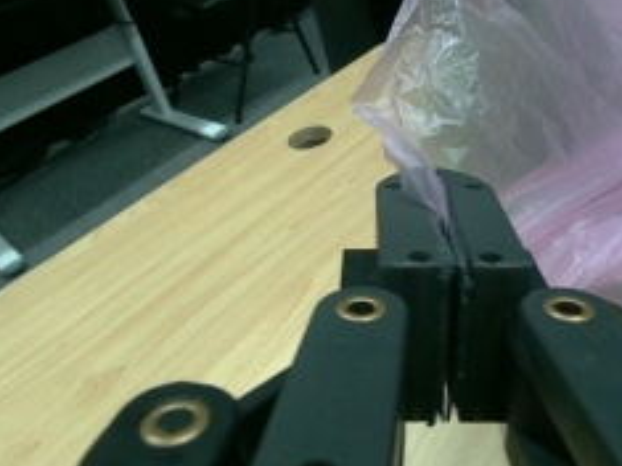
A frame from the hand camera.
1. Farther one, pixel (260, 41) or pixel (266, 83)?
pixel (260, 41)
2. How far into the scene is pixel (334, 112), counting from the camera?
662 mm
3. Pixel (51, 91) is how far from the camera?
2036 mm
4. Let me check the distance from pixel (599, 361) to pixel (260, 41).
2782 mm
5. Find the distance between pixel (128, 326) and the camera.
466 mm
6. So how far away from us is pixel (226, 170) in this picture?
615 mm
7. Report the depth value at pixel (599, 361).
60 mm
